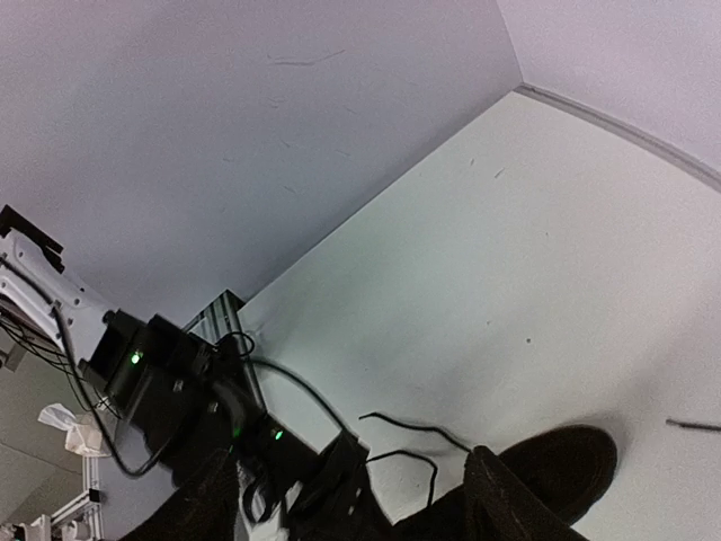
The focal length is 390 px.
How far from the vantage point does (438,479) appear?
381mm

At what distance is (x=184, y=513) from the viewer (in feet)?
0.20

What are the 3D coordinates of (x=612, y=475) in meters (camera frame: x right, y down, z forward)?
(0.229, 0.180, 0.257)

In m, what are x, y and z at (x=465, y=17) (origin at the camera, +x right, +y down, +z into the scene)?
(0.208, -0.464, 0.587)

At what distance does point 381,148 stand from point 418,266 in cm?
25.5

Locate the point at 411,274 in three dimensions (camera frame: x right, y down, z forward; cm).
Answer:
(8.6, 0.5, 56.0)

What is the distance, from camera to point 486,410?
15.71 inches

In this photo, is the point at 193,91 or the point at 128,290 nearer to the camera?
the point at 193,91

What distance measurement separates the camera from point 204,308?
72.3cm

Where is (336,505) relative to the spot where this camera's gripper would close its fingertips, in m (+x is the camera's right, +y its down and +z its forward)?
(-0.014, 0.116, 0.149)

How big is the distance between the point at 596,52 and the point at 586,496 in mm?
609

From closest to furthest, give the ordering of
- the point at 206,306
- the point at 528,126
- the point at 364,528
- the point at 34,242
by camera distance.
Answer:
the point at 364,528 < the point at 34,242 < the point at 528,126 < the point at 206,306

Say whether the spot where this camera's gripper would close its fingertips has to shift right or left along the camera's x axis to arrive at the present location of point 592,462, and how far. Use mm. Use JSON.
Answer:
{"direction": "right", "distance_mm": 204}

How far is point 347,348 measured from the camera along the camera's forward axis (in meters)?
0.55

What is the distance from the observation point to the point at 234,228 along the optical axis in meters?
0.66

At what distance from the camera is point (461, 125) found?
72.8 centimetres

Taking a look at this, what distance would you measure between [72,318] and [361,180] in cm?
55.0

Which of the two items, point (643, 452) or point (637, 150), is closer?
point (643, 452)

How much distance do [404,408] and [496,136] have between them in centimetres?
48.0

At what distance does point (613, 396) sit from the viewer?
330 millimetres

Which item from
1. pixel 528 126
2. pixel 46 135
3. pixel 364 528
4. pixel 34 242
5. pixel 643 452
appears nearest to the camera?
pixel 364 528

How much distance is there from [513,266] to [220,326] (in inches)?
20.34

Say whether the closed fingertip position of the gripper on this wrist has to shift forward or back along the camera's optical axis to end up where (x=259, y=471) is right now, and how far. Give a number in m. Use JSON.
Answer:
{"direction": "forward", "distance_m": 0.144}

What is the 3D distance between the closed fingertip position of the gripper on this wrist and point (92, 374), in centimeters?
26.0

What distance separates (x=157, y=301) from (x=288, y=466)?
21.17 inches

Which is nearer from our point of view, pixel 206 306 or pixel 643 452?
pixel 643 452

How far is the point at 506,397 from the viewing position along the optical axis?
39.6cm
